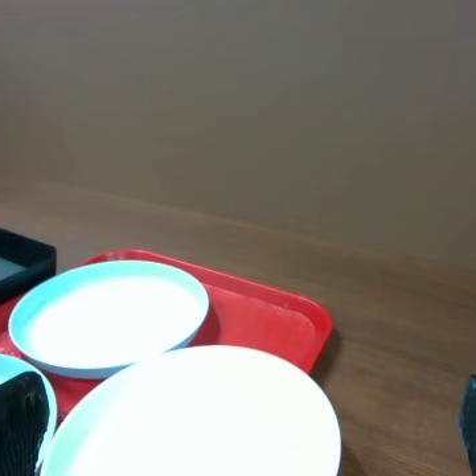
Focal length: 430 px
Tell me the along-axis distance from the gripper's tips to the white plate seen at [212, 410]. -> 0.167 metres
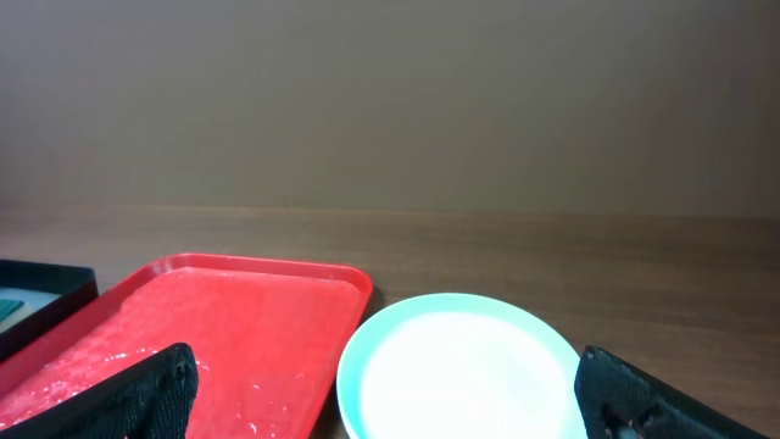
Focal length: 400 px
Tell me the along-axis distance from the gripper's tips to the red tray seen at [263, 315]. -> 0.256 metres
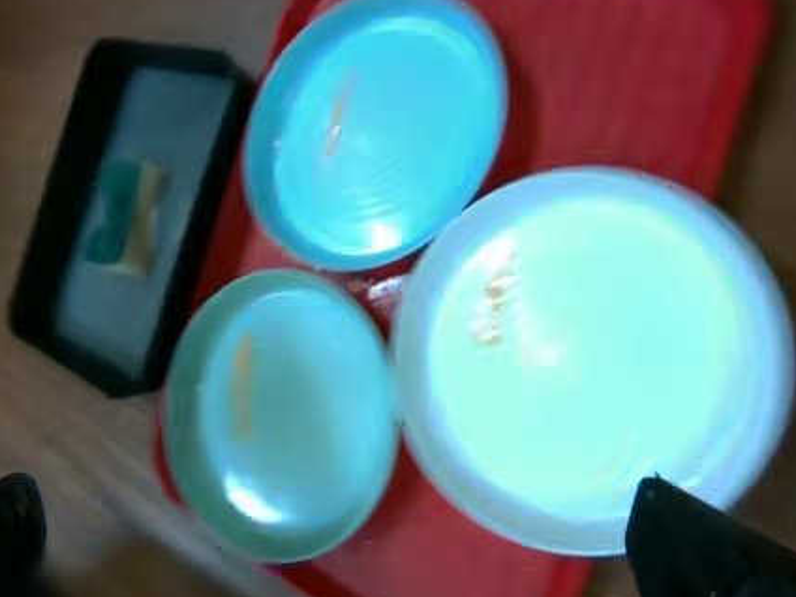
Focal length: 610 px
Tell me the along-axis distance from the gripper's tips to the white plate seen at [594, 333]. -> 0.205 metres
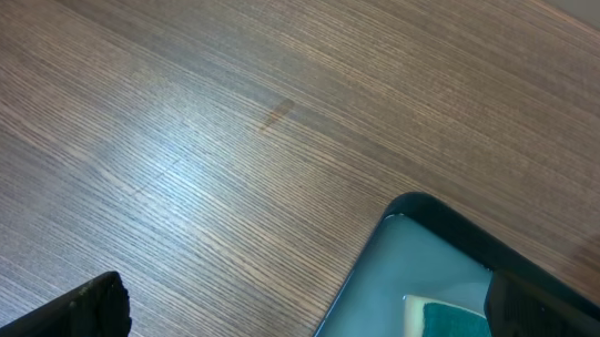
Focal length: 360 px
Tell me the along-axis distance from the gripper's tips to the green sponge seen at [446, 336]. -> 0.084 metres
